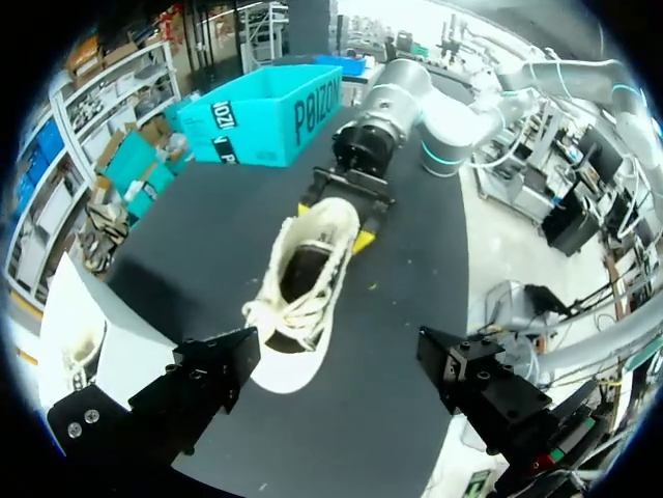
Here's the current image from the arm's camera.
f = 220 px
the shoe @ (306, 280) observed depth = 22 cm.
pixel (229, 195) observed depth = 38 cm.
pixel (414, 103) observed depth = 28 cm.
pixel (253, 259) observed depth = 31 cm.
